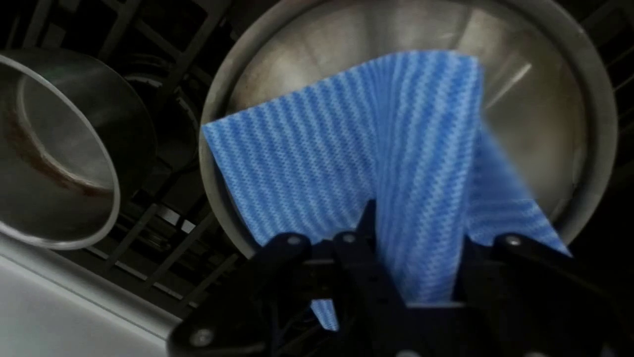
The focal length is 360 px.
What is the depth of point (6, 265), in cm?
46.0
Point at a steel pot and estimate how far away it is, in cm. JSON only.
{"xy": [99, 109], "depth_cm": 24.8}
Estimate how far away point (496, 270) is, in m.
0.101
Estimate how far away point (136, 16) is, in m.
0.277
